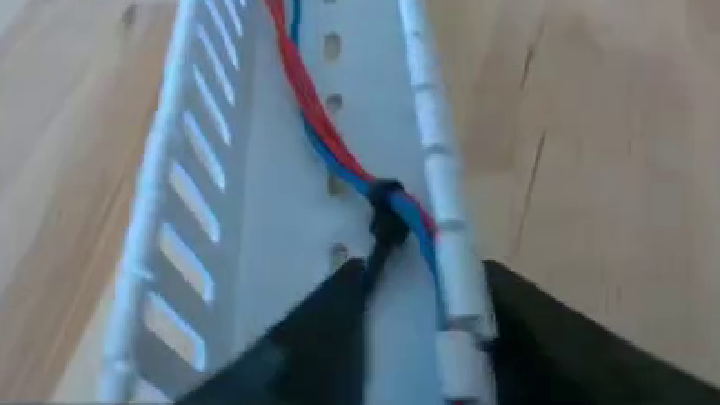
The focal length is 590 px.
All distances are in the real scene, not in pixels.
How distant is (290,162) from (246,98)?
0.083ft

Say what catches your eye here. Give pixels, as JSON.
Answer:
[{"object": "cables", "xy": [308, 122]}]

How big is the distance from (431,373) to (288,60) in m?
0.102

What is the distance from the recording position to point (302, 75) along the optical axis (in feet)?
0.562

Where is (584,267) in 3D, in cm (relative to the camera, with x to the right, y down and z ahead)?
(5.1, 1.5, 13.4)

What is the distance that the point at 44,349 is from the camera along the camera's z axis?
14.0 centimetres

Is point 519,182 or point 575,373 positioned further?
point 519,182

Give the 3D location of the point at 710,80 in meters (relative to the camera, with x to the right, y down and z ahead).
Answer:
(0.096, -0.033, 0.157)

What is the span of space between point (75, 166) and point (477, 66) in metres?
0.122

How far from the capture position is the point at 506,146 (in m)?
0.155

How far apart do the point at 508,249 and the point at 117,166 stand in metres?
0.111

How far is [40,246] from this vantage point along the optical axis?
0.518ft

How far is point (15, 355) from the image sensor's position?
141 millimetres

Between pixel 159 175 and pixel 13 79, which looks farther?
pixel 13 79

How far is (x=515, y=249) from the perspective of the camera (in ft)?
0.455

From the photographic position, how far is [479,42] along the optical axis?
0.587 feet

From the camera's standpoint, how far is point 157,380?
10.1 centimetres

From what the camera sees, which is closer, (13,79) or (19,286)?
(19,286)
